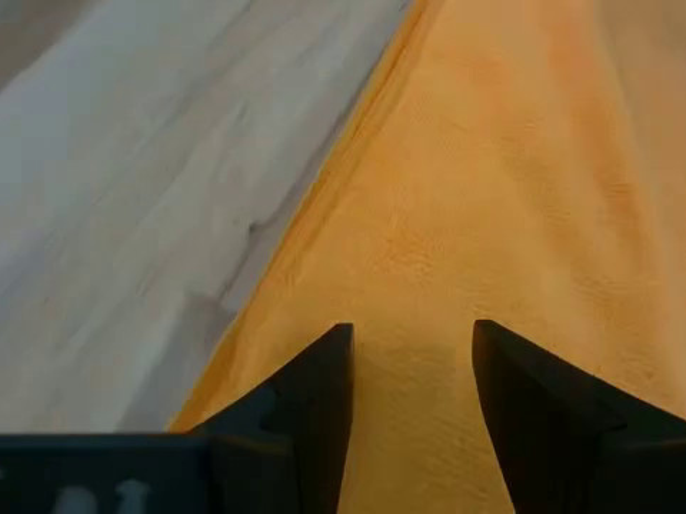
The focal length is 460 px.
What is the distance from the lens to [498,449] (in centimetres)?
8.9

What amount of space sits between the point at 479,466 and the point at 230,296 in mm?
75

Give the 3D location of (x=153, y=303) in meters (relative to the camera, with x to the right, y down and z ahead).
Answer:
(-0.049, 0.012, 0.123)

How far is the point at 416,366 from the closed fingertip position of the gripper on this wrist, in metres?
0.009

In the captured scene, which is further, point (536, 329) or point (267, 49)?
point (267, 49)

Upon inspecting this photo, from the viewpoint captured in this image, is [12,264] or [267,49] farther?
[267,49]

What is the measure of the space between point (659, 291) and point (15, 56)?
0.696 ft

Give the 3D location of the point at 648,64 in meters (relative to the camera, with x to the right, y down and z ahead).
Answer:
(0.109, -0.069, 0.159)

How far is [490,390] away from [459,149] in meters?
0.078

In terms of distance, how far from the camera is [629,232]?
0.422 ft

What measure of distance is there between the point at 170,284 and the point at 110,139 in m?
0.054

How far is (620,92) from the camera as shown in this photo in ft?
0.497

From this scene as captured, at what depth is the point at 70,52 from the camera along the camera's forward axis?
0.159 meters

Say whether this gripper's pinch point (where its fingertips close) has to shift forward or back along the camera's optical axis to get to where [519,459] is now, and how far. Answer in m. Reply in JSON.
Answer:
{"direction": "back", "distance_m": 0.030}

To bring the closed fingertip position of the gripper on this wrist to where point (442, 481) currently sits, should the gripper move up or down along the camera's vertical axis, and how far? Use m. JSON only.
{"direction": "down", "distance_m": 0.032}

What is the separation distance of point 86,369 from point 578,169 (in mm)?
146

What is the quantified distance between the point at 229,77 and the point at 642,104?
0.139 meters

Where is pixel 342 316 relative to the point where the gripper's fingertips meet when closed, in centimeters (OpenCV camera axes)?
(-1.6, -0.5, 1.0)

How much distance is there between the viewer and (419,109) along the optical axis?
0.148 m

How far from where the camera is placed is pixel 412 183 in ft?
0.445

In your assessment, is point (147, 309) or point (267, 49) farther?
point (267, 49)

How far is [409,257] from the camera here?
125 millimetres

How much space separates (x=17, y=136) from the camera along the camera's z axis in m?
0.144

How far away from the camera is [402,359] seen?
11.5cm

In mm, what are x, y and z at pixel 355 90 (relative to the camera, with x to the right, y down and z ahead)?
(4, -56, 156)
